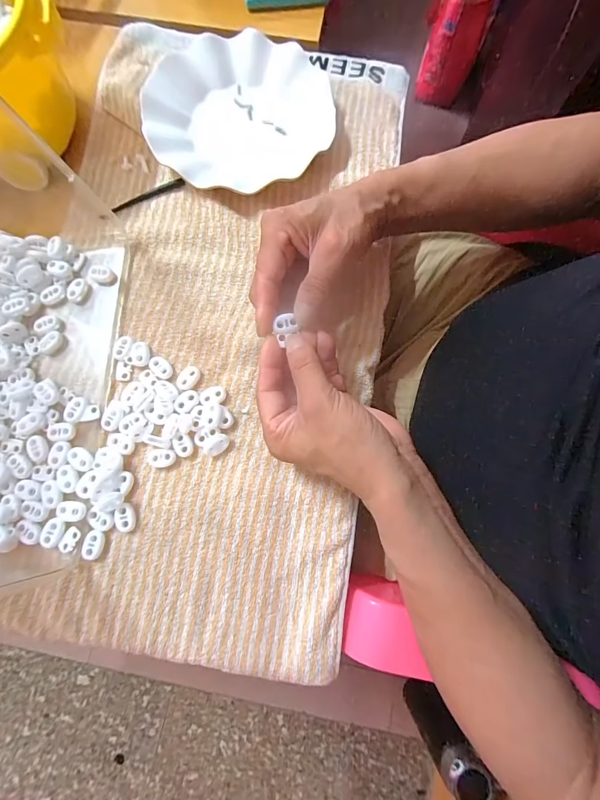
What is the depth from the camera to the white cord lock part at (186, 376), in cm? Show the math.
Opposite edges: (176, 378), (200, 378)
Actual size across the view ≈ 2.1 cm
Apparent size = 200 - 176 = 24 px
Focal length ≈ 360 px
Distance from the camera = focal length · actual size / apparent size = 360 · 2.1 / 24 = 31.5 cm
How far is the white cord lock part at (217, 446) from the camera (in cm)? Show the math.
Opposite edges: (203, 444), (229, 444)
Actual size across the view ≈ 2.2 cm
Apparent size = 229 - 203 = 26 px
Distance from the camera = focal length · actual size / apparent size = 360 · 2.2 / 26 = 30.5 cm
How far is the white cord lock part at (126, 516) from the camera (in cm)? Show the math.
Opposite edges: (124, 502), (124, 533)
Actual size across the view ≈ 2.5 cm
Apparent size = 533 - 502 = 31 px
Distance from the camera = focal length · actual size / apparent size = 360 · 2.5 / 31 = 29.0 cm
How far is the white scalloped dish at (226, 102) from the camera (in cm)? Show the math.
Opposite edges: (140, 112), (335, 112)
Actual size across the view ≈ 19.6 cm
Apparent size = 335 - 140 = 195 px
Distance from the camera = focal length · actual size / apparent size = 360 · 19.6 / 195 = 36.2 cm
